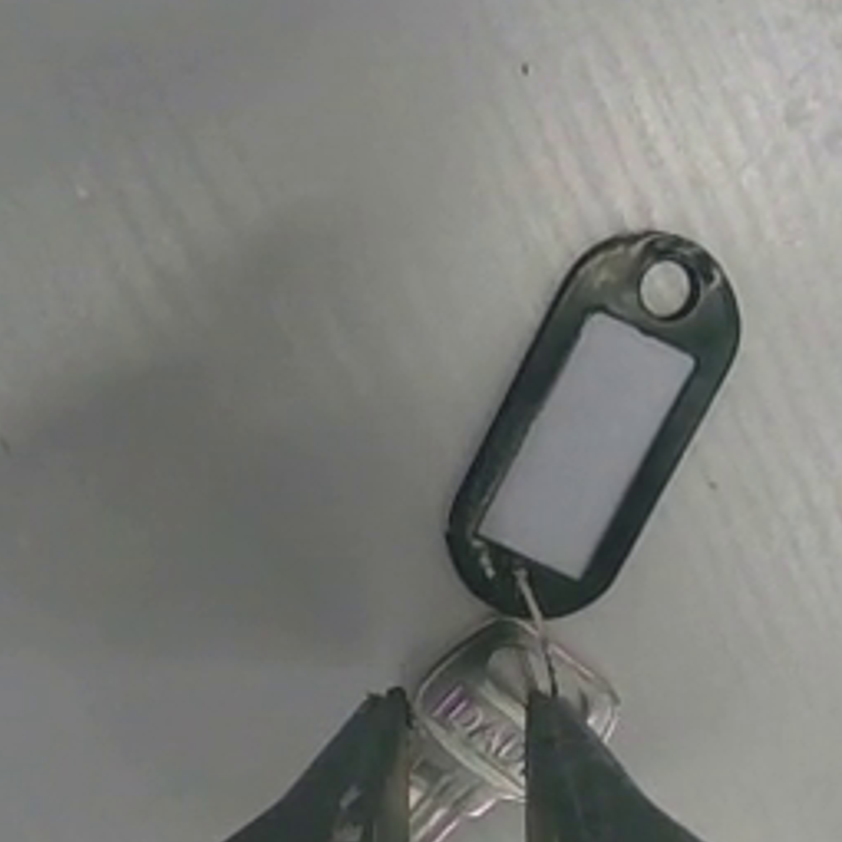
**Zoomed in at the top of this image and scrolling down, which of the white label located at (589, 444) or the small silvery key located at (490, 701) comes into view first?**
the white label

**Which is nearer to bumping into the bottom border of the picture: the small silvery key located at (490, 701) or the white label located at (589, 444)?**
the small silvery key

**Would turning the camera right reduce the error in centring the white label located at (589, 444)?**
yes

